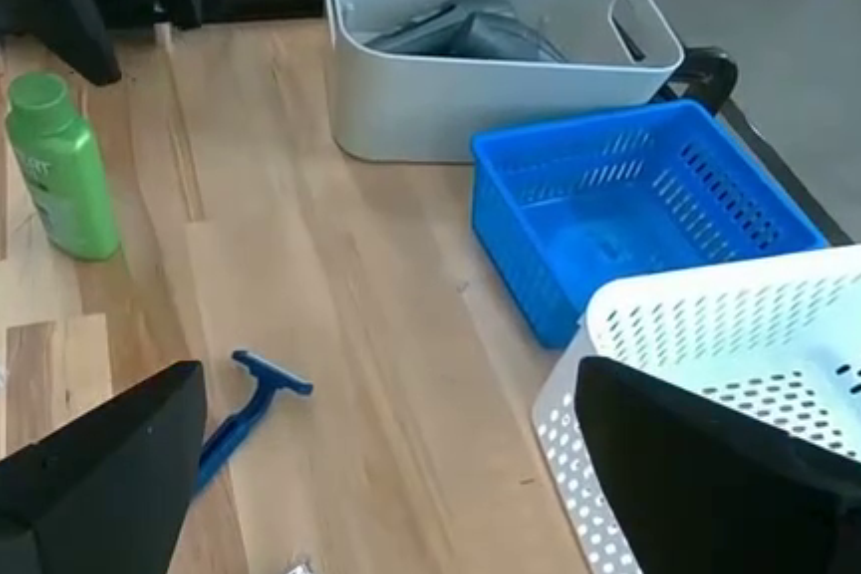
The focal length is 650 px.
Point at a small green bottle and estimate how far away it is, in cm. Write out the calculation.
Pixel: (46, 128)
Opposite edges: (27, 180), (99, 153)
Apparent span = sqrt((99 - 27)^2 + (180 - 153)^2) = 77 px
True span ≈ 3.3 cm
Distance = focal length * true span / apparent span = 650 * 3.3 / 77 = 27.9 cm
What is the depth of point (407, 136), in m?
0.37
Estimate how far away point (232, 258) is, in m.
0.34
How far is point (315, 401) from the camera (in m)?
0.30
